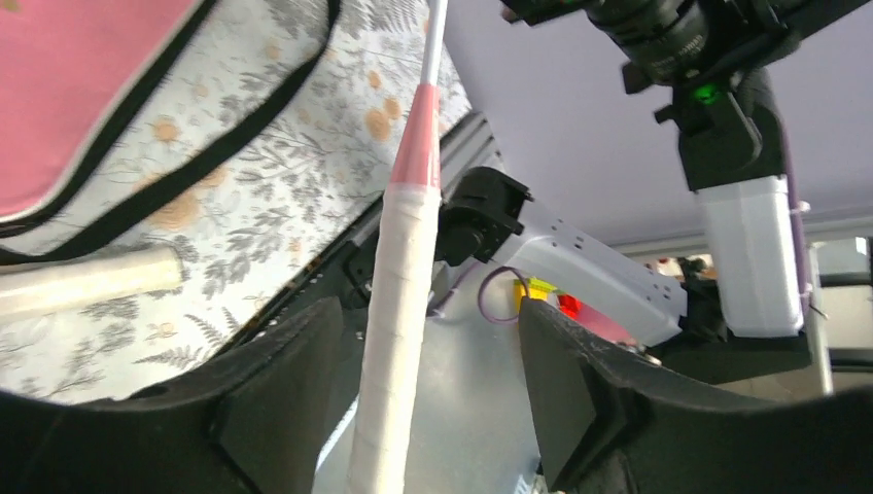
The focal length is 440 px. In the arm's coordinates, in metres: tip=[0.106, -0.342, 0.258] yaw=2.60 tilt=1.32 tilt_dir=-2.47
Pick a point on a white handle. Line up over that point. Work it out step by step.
White handle: at (396, 309)
Going straight down, the gripper lands at: (130, 337)
Error right in the image ≈ 0.020 m
Error up in the image ≈ 0.005 m
Image right, in the arm's axes = (cos(yaw), sin(yaw)) = (cos(2.60), sin(2.60)) = (-0.857, 0.516)
Image up, in the arm's axes = (-sin(yaw), cos(yaw)) = (-0.516, -0.857)
Move = error right × image right + error up × image up = 0.020 × (-0.857, 0.516) + 0.005 × (-0.516, -0.857) = (-0.020, 0.006) m
New position = tip + move = (0.106, -0.342) + (-0.020, 0.006) = (0.086, -0.336) m
Distance to move = √((-0.020)² + 0.006²) = 0.021 m
Already lined up (within 0.02 m)? 0.021 ≥ 0.02, so no
